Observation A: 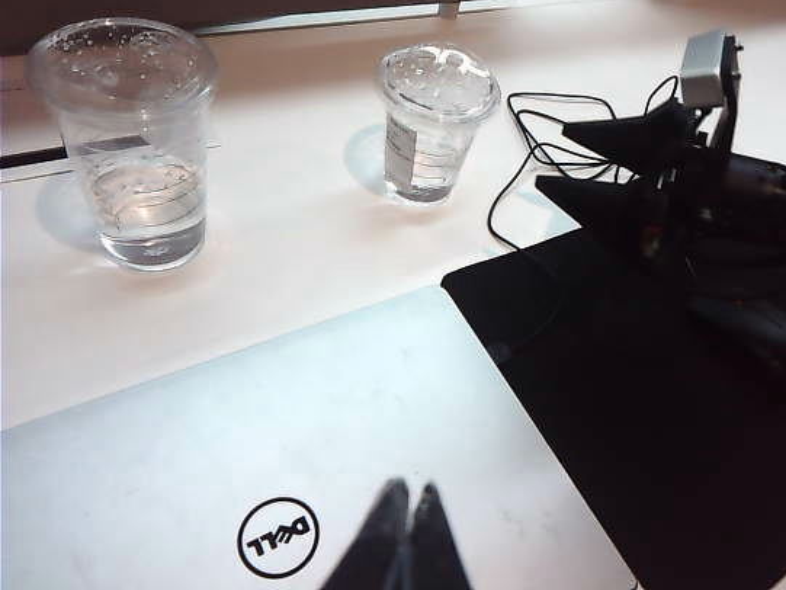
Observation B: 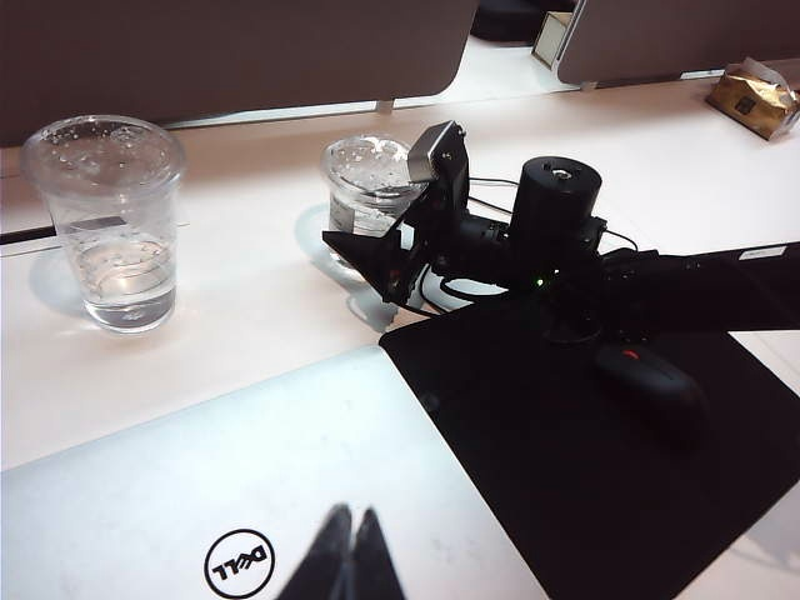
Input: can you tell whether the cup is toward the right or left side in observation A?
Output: Left
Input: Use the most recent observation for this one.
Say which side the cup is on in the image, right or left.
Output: Left
